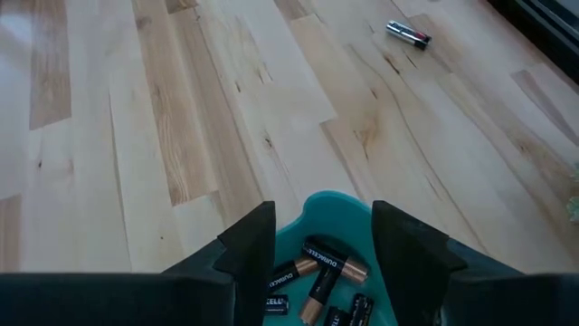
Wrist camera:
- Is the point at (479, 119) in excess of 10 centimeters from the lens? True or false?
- True
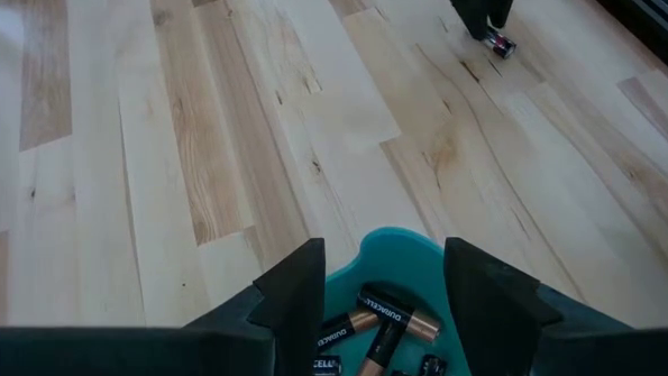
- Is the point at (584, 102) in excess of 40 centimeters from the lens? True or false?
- False
